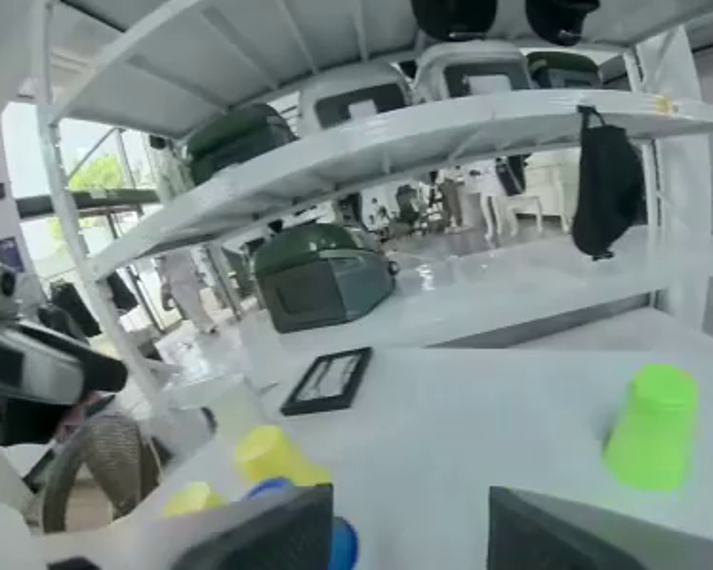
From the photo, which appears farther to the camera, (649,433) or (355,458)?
(355,458)

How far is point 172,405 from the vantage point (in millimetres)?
668

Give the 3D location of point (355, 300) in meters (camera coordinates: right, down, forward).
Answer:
(-0.003, 0.036, 0.690)

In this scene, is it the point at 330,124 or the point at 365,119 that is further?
the point at 330,124

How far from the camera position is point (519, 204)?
11.393ft

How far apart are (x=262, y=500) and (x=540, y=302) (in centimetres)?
59.6

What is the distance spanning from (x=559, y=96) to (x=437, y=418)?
59.6 cm

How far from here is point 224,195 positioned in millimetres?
524

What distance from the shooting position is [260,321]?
103.8cm

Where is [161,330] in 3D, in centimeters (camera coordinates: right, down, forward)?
(-295.8, 56.9, 402.1)

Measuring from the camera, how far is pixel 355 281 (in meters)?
0.686

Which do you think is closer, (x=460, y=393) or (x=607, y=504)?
(x=607, y=504)

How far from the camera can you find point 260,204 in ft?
3.125

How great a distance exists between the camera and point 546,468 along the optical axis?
0.165 metres

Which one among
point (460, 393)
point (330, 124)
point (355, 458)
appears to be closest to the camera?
point (355, 458)

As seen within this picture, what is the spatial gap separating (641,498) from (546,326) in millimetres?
1183

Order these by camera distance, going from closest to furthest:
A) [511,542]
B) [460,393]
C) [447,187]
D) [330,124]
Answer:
[511,542] → [460,393] → [330,124] → [447,187]

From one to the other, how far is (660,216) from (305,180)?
156.2cm

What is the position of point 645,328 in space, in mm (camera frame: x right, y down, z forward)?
(1247, 131, 863)

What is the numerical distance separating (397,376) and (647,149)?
1.579m

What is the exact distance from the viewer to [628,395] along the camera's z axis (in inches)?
5.30

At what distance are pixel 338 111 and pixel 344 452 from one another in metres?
0.764

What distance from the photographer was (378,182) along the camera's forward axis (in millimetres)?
1044
